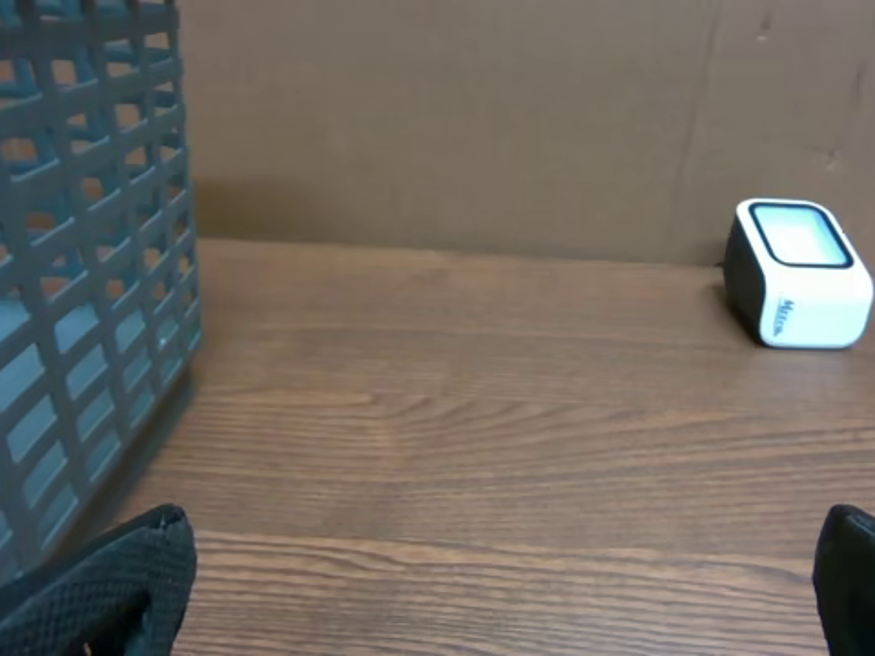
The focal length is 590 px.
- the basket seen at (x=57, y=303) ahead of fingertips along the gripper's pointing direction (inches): 5.2
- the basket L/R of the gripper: left
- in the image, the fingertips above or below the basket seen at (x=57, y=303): below
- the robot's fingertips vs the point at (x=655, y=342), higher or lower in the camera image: lower
